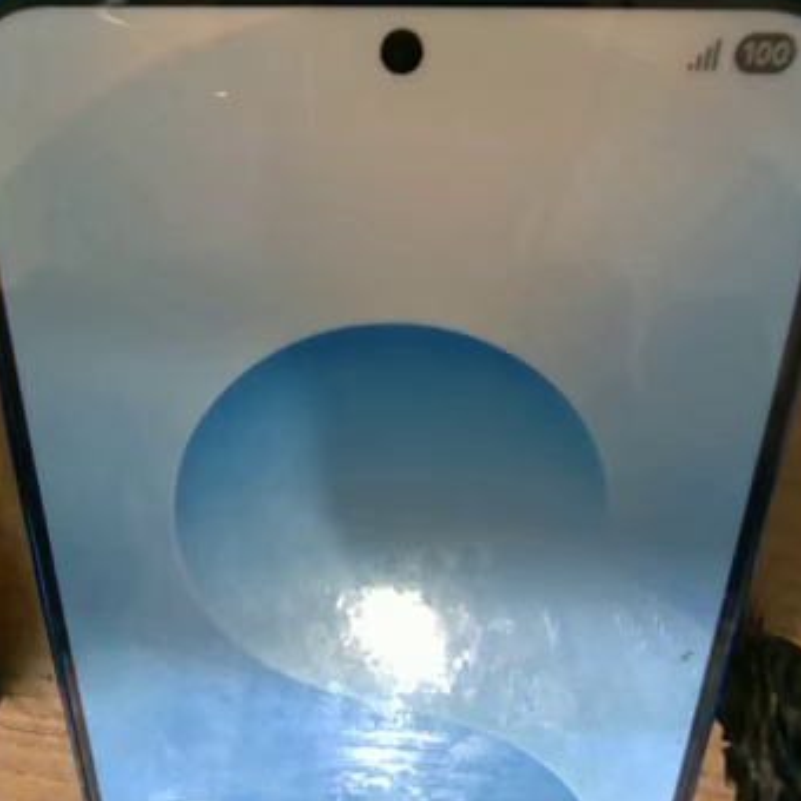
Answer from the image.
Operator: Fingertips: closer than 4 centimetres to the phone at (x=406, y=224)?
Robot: No
